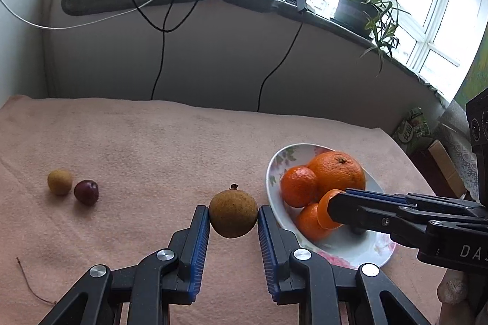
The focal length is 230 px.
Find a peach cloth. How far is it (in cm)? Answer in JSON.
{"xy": [157, 160], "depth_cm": 23.6}
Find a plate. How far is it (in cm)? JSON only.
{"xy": [345, 249], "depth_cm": 20.0}
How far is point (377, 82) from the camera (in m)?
0.579
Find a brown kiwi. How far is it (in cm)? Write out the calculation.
Pixel: (233, 209)
Opposite edges: (212, 226), (254, 199)
Span in pixels = sqrt((254 - 212)^2 + (226 - 199)^2) = 50 px
True span ≈ 2.6 cm
Distance = focal length * true span / span in pixels = 230 * 2.6 / 50 = 12.0 cm
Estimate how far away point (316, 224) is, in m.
0.190
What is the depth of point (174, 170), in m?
0.235
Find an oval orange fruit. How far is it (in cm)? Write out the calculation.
Pixel: (298, 184)
Opposite edges: (298, 165), (298, 207)
Span in pixels = 207 - 165 = 42 px
True span ≈ 4.0 cm
Distance = focal length * true span / span in pixels = 230 * 4.0 / 42 = 21.9 cm
